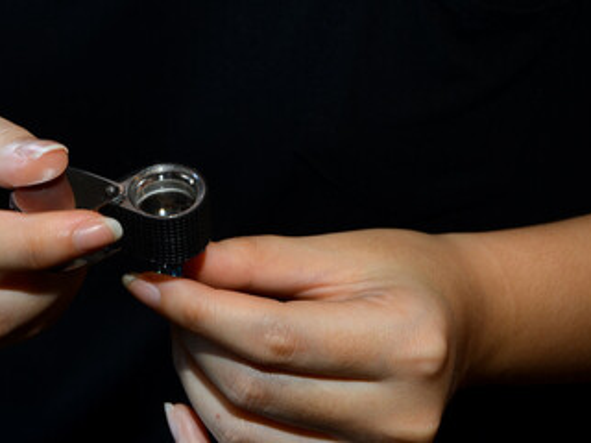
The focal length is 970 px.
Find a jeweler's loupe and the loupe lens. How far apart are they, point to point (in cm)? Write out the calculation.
Jeweler's loupe: at (150, 213), depth ~ 30.3 cm
Loupe lens: at (165, 191), depth ~ 30.6 cm
Difference in the image plane ~ 0.8 cm
Depth difference = 30.6 - 30.3 = 0.3 cm
Total distance = sqrt(difference in the image plane**2 + depth difference**2) = sqrt(0.8**2 + 0.3**2) = 0.9 cm
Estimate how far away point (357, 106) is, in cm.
36.3
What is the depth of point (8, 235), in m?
0.28
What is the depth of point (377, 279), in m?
0.30
